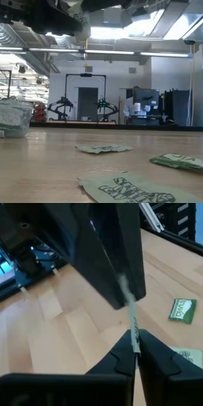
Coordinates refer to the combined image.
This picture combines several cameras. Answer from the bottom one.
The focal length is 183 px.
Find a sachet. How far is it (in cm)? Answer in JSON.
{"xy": [134, 341], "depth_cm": 8.5}
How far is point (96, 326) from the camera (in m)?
0.364
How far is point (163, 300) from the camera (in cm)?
35.6
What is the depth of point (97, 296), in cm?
42.3
